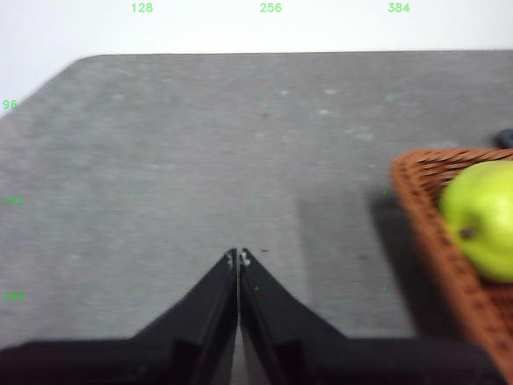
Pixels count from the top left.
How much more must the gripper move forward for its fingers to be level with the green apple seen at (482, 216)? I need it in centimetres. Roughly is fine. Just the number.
9
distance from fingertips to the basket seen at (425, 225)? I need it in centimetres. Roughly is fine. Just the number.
14
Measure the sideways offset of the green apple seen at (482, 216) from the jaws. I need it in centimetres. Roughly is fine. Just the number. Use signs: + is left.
-14
